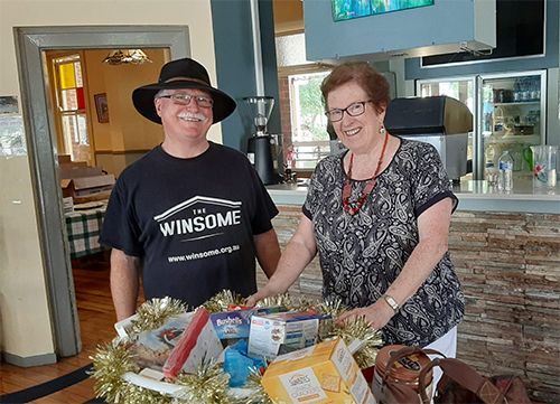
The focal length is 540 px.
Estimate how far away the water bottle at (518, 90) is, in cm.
562.1
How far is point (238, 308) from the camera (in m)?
1.270
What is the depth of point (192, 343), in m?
1.031
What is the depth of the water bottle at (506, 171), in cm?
307.2
